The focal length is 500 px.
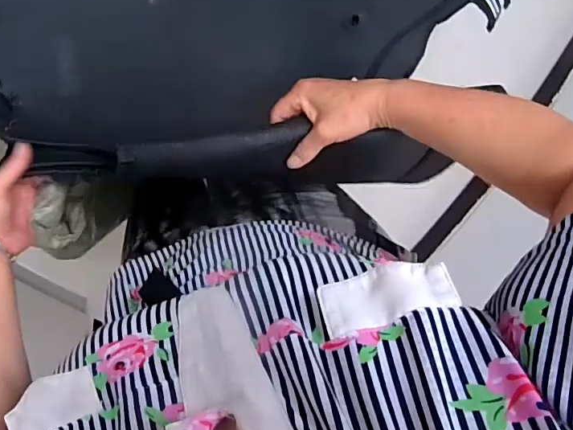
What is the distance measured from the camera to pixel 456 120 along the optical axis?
1.340 feet

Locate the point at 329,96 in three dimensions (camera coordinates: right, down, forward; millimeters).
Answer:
(43, -113, 466)

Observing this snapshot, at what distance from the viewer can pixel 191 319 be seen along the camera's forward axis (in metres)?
0.321

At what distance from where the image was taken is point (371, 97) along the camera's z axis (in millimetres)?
447

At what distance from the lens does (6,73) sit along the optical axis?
1.721 ft

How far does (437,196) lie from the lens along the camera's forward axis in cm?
203.6

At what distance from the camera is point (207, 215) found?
29.03 inches

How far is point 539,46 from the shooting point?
1613 mm

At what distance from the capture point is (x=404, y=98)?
0.437 meters

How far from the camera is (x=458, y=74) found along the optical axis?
1739 millimetres
